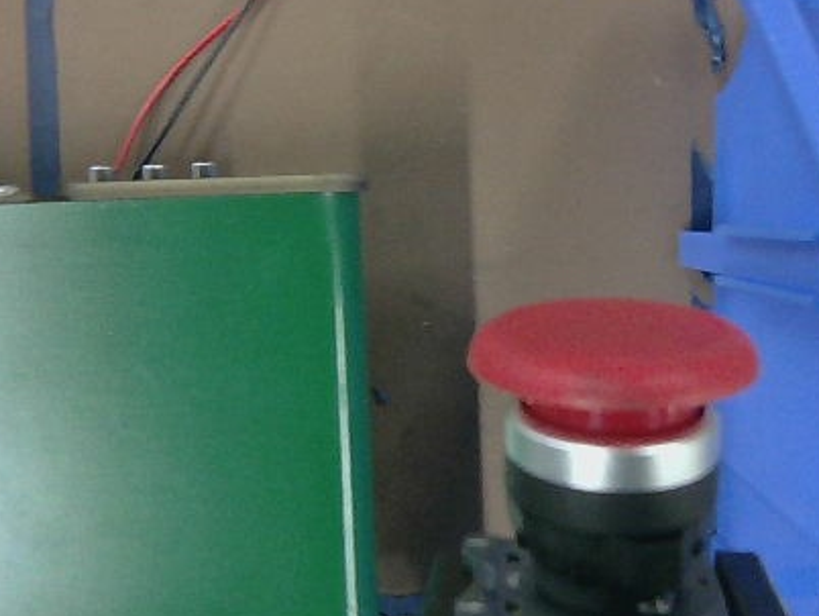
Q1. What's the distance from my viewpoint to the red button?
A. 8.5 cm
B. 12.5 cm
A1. B

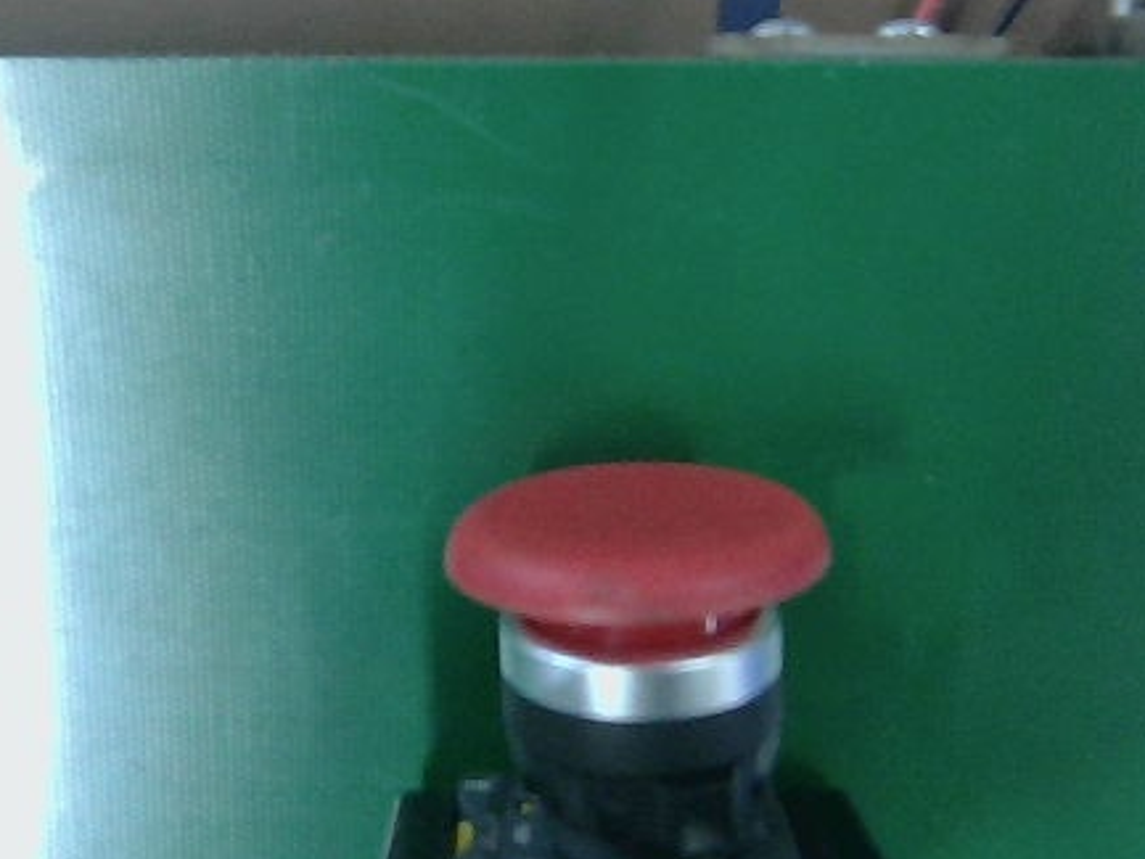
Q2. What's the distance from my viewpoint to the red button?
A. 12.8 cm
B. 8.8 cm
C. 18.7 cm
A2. A

